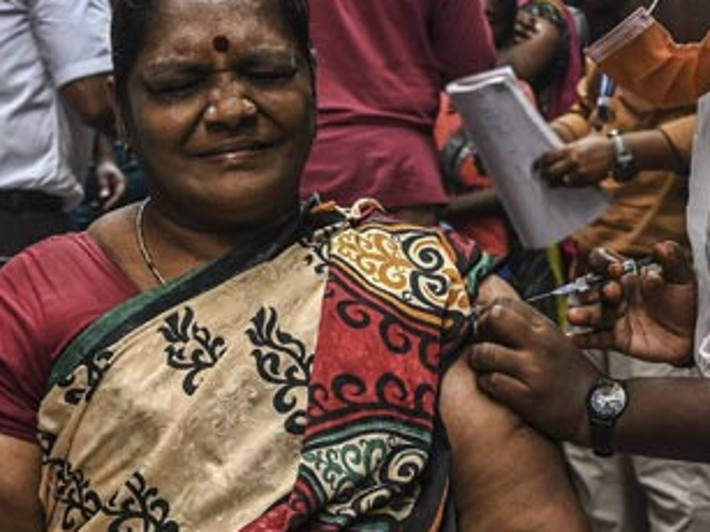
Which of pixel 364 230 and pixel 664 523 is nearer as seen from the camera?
pixel 364 230

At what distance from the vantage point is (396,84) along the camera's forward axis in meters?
3.64

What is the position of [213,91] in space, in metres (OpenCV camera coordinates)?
(-0.16, -0.21, 1.90)

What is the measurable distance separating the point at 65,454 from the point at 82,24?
1.82 m

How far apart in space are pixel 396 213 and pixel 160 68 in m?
1.82

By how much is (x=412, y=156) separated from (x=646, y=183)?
54 cm

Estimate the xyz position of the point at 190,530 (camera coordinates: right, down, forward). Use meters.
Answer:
(-0.18, 0.29, 1.78)

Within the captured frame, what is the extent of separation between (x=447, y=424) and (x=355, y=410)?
12 cm

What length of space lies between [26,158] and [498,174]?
1.04 meters

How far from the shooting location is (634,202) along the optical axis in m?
3.63

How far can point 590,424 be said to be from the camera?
1693 mm

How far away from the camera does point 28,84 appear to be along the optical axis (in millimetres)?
3537

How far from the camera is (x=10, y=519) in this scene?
1.89 meters

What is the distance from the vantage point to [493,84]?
321 cm

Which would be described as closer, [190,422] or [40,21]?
[190,422]

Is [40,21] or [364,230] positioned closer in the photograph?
[364,230]

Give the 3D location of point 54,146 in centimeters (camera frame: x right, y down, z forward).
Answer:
(-66, -26, 357)

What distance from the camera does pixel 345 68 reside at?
3.60 metres

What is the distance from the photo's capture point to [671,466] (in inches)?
147

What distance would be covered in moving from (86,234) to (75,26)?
1.61 meters

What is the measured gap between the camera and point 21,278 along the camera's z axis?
189cm
